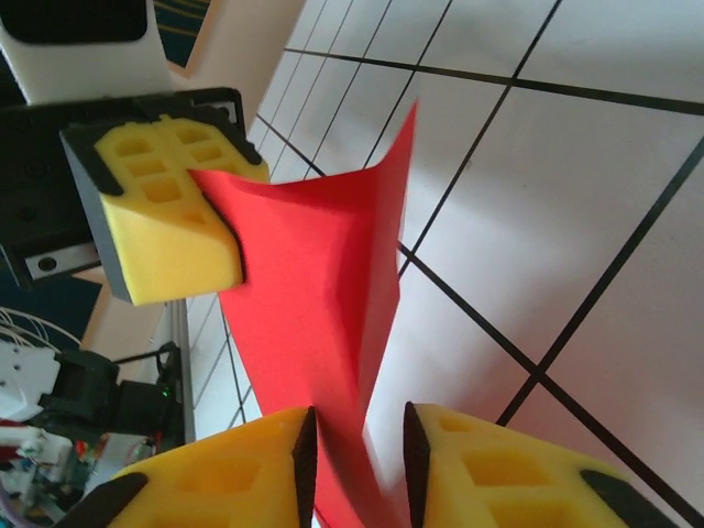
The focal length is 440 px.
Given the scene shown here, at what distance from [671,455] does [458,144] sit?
167mm

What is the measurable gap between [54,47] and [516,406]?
0.650 feet

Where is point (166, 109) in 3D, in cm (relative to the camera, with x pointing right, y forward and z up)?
(-6.4, 15.0, 5.5)

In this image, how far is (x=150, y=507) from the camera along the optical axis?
57mm

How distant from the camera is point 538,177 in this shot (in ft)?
0.595

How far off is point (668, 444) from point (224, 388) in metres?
0.373

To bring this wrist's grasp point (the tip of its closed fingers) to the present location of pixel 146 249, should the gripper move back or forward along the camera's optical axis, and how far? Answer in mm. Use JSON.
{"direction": "forward", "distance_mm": 23}

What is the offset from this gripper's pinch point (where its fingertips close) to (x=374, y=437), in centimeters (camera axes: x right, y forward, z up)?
(0.9, 12.5, -5.0)

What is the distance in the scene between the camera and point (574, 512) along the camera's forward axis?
0.056 m

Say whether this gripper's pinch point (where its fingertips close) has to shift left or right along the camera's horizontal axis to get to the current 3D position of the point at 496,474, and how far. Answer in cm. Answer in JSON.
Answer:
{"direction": "right", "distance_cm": 2.2}

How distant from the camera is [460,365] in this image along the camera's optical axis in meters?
0.187

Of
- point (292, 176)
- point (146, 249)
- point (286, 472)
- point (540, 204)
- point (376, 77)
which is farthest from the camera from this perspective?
point (292, 176)

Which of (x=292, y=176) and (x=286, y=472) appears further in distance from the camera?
(x=292, y=176)

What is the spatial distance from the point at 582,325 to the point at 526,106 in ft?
0.351

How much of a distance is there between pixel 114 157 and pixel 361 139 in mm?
229

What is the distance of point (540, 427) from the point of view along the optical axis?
0.490 feet

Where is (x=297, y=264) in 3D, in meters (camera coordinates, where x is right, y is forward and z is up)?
(-0.011, 0.091, 0.001)

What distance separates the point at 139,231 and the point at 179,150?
3.4 cm

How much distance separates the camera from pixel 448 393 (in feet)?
0.616

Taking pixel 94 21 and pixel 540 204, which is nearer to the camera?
pixel 94 21

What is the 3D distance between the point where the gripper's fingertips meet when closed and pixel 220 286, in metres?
0.056

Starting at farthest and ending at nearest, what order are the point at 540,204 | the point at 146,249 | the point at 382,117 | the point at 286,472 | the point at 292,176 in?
the point at 292,176 → the point at 382,117 → the point at 540,204 → the point at 146,249 → the point at 286,472

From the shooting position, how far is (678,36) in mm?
149

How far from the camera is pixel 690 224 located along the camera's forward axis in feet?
0.423

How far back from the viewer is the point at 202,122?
14.9 cm

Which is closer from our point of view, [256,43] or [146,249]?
[146,249]

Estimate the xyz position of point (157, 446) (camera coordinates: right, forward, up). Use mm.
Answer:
(-227, 504, -207)
